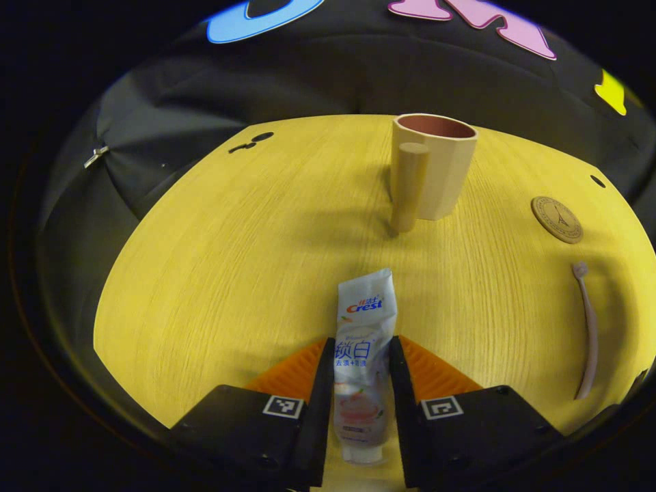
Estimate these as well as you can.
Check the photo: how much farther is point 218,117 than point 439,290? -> 315 mm
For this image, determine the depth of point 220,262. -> 217 mm
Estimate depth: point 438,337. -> 134 mm
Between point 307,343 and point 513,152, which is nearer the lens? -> point 307,343
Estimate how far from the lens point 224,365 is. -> 146 mm
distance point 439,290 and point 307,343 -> 115 mm
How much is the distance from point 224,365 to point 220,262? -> 120 mm
